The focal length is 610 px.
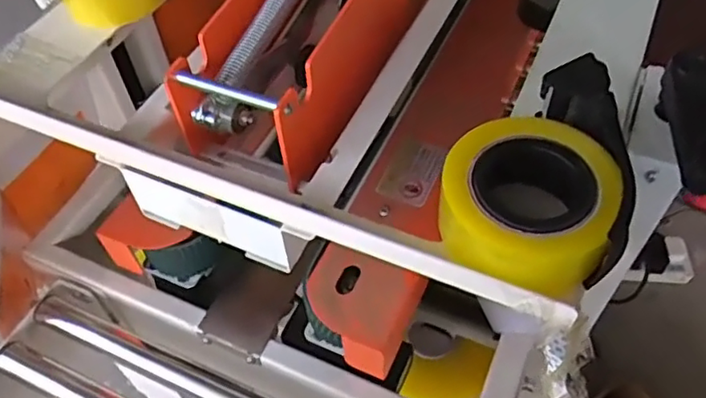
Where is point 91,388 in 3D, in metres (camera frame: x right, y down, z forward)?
(-0.252, 0.183, 0.586)

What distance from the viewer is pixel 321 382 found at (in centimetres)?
57.2

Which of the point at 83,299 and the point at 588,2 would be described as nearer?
the point at 588,2

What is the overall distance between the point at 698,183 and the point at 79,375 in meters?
0.560

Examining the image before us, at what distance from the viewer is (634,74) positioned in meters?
0.527

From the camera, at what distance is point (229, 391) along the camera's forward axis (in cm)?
57.1

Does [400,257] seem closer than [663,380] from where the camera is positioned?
Yes

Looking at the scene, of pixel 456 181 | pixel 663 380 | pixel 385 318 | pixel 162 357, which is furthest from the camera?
pixel 663 380

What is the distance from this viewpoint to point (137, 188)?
0.500m

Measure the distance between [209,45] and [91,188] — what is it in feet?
1.108

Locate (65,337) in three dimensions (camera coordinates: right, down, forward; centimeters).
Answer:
(-29.2, 14.1, 61.9)

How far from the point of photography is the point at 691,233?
1569 millimetres

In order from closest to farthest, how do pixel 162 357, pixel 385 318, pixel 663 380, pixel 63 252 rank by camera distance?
pixel 385 318
pixel 162 357
pixel 63 252
pixel 663 380

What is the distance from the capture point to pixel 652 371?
1527 mm

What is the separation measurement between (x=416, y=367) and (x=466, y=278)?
66.1cm

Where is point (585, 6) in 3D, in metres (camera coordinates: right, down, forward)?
(0.222, -0.185, 0.582)

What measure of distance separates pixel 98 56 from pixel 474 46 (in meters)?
0.448

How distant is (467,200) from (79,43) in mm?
405

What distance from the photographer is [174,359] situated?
60.3 cm

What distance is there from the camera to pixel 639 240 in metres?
0.539

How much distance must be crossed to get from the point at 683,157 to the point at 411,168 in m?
0.275

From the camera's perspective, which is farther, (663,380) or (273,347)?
(663,380)

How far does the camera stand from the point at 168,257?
62.3 cm
